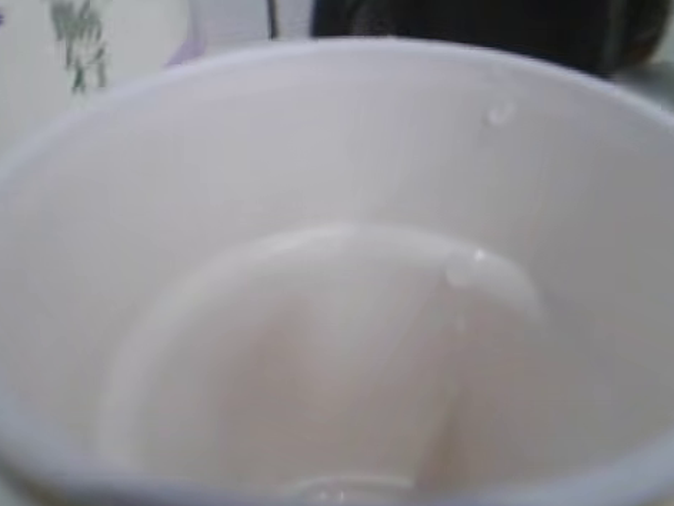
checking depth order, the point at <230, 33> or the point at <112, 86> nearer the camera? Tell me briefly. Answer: The point at <112, 86> is nearer.
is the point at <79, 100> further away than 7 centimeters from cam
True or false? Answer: true
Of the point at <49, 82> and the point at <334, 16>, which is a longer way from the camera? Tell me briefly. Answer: Farther: the point at <334, 16>
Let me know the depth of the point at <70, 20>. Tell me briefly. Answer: 14.5 centimeters.
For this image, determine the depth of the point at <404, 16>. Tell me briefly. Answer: Looks like 20.0 centimeters.
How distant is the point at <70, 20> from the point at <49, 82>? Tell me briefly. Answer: Close to 1.4 centimeters.
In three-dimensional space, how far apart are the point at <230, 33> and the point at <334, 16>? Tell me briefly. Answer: Around 19.5 centimeters, point to point.
